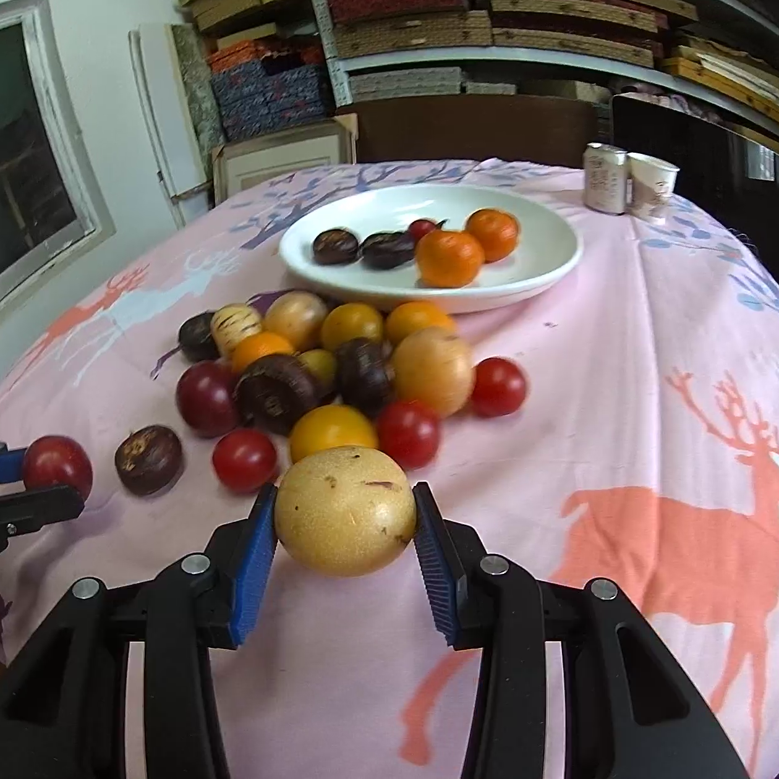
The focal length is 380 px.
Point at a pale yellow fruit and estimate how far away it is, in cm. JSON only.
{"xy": [345, 509], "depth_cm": 9.8}
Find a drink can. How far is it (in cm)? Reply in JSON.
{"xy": [603, 161], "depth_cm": 32.4}
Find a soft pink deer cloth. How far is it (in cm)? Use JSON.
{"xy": [669, 456], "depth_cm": 13.3}
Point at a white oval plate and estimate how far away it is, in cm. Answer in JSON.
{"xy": [548, 250], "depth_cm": 27.1}
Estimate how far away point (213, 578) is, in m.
0.074
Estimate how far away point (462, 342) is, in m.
0.171
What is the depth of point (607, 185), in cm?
34.1
